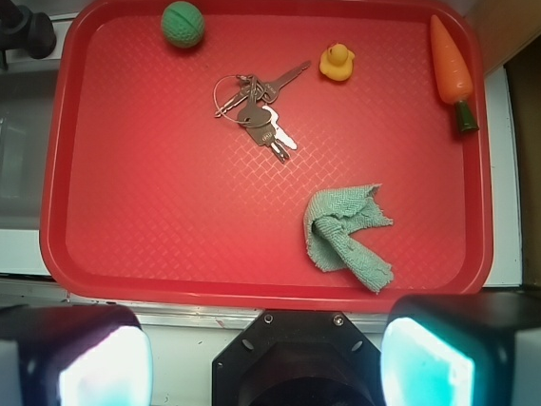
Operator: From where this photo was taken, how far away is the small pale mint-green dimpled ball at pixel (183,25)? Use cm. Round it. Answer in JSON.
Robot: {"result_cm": 30}
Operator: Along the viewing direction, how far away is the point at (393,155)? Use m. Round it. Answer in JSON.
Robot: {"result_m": 0.31}
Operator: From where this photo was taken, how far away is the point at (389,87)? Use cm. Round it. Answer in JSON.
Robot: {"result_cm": 32}
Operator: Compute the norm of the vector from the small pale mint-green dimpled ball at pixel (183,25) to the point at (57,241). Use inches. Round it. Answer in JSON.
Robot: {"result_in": 10}
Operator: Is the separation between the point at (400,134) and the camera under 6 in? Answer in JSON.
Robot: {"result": false}
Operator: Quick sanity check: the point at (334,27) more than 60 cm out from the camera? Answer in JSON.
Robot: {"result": false}
